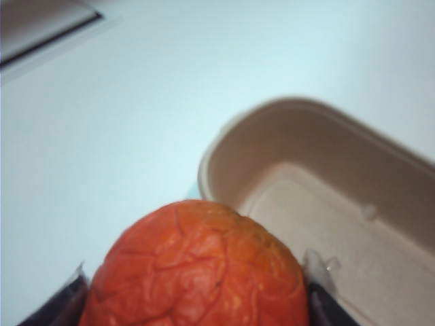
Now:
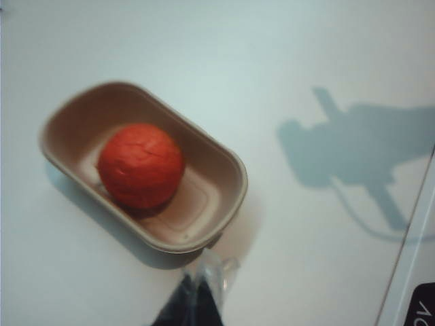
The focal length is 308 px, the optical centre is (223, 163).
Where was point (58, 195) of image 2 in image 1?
hidden
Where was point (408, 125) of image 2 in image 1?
out of view
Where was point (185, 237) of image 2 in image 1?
out of view
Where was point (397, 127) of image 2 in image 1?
out of view
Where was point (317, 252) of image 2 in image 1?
out of view
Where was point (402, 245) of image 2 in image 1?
out of view
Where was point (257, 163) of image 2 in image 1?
out of view
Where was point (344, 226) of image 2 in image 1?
out of view
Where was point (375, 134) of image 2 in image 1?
out of view
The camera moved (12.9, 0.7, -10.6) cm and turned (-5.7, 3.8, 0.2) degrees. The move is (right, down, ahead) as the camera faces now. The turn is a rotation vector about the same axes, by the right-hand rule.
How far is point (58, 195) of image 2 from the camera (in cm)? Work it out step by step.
In image 1: hidden, so can't triangulate
Depth by eye ≈ 29.4 cm
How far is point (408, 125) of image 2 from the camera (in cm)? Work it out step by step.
In image 1: out of view, so can't triangulate
Depth by eye ≈ 39.1 cm
